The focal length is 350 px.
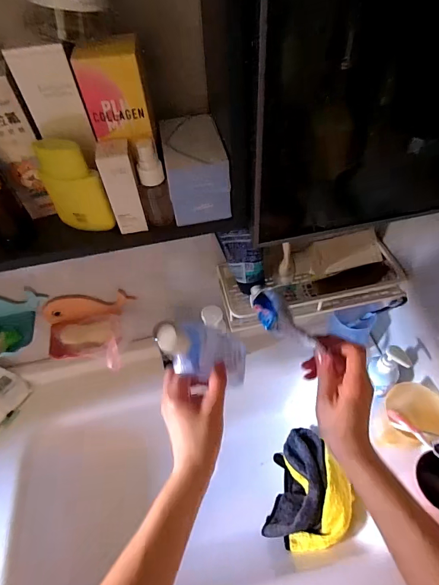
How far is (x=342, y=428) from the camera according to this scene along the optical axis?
0.394 metres

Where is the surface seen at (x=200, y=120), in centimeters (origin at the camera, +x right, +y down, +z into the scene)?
(-2.0, -18.8, 38.5)

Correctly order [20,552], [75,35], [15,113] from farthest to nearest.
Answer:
[20,552]
[15,113]
[75,35]

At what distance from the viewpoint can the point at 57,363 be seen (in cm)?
75.1

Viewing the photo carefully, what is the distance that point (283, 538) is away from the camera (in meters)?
0.593

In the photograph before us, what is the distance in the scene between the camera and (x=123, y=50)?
285 mm

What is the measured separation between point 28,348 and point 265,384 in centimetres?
49.9

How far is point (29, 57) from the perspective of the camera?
28.2cm

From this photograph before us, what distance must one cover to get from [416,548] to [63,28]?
55.4 cm

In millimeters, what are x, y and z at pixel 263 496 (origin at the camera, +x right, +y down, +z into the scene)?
(90, 423, 731)

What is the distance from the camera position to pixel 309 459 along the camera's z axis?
62.9 centimetres

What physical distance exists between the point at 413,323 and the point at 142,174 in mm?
493

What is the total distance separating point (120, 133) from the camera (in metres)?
0.325

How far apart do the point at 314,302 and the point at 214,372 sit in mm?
259

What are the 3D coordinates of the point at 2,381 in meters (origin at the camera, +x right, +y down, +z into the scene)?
(-0.425, 0.175, 0.691)

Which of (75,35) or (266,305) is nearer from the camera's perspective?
(75,35)

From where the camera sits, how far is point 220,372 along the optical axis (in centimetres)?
41.4

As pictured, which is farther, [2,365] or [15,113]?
[2,365]

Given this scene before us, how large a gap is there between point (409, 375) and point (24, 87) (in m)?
0.671

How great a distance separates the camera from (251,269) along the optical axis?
1.875ft

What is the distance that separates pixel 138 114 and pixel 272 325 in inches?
12.43

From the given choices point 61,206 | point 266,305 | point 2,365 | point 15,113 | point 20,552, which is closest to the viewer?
point 15,113

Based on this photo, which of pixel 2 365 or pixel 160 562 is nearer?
pixel 160 562
